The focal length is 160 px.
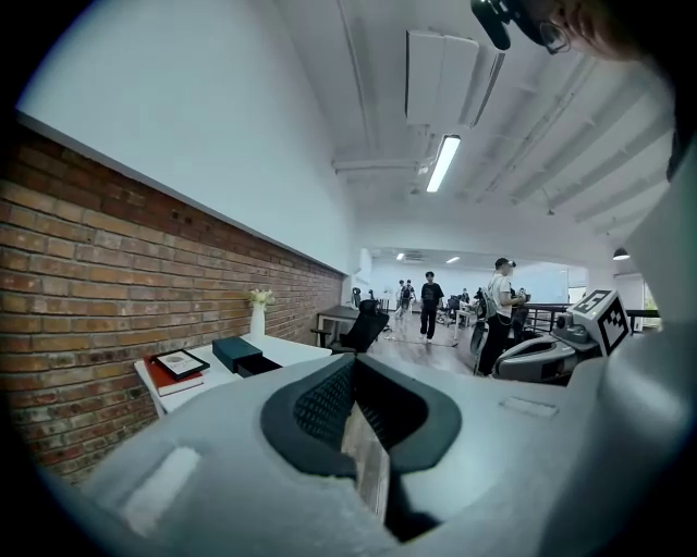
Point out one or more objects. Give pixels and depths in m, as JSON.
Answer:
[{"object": "box", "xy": [235, 351], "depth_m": 0.587}]

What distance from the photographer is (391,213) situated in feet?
11.302

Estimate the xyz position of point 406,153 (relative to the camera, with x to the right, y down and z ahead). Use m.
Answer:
(0.875, -1.883, 2.134)

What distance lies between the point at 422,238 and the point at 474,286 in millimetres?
3534

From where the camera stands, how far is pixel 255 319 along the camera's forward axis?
948mm

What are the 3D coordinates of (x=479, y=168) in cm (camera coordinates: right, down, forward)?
(228.3, -189.6, 214.2)

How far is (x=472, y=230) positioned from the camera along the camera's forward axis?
10.055 feet

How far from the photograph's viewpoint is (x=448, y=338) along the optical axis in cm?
377.1

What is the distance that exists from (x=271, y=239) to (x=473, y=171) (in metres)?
3.434

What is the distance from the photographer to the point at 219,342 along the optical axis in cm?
63.3

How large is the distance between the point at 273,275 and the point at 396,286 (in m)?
4.573

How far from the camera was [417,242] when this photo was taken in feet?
10.816

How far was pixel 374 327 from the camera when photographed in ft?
5.120

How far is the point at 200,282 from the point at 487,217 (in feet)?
15.580

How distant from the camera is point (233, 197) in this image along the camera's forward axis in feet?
2.237

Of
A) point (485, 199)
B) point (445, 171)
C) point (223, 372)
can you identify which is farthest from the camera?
point (485, 199)

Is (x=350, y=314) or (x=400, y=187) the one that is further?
(x=400, y=187)

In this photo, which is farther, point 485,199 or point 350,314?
point 485,199
